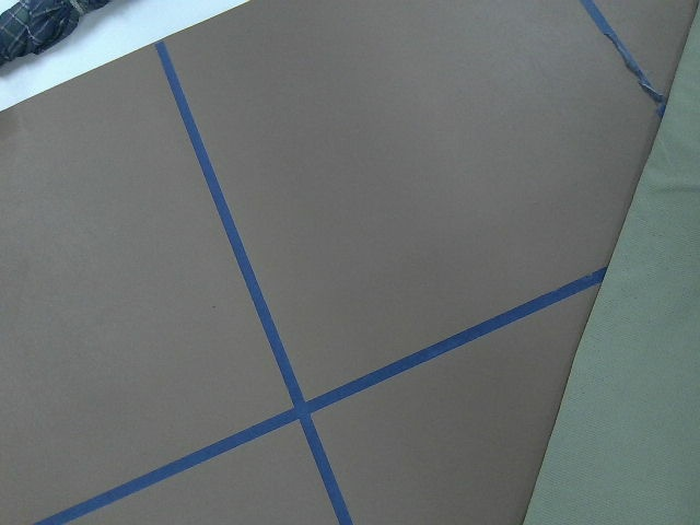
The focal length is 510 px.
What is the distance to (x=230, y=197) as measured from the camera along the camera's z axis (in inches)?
18.68

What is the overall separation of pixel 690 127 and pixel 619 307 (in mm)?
179

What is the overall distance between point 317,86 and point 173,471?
370 mm

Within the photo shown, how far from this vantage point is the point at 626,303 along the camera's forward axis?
42.0 centimetres

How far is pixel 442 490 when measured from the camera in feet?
1.311

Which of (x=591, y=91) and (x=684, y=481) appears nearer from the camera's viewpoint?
(x=684, y=481)

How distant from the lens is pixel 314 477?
40.9 centimetres

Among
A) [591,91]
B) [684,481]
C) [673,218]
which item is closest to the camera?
[684,481]

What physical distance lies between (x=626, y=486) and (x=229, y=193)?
1.348 feet

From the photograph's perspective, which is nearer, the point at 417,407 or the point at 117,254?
the point at 417,407

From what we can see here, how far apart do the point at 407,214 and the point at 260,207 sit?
13.5 centimetres

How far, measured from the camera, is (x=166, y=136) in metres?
0.495

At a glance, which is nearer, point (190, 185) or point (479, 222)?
point (479, 222)

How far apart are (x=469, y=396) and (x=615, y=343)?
0.412ft

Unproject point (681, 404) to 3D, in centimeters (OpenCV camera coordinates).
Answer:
(26.0, 10.9, 39.8)

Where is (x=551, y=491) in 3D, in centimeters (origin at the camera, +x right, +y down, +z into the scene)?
(15.5, 17.4, 39.1)

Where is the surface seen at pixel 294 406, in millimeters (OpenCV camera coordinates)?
(-46, 117, 424)

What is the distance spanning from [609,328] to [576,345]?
0.030 meters

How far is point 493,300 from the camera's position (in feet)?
1.413

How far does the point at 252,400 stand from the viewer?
1.404 feet

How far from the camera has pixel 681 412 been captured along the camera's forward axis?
39.6 centimetres

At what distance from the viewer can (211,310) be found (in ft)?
1.475

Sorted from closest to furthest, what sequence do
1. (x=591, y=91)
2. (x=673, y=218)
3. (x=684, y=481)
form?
(x=684, y=481) < (x=673, y=218) < (x=591, y=91)
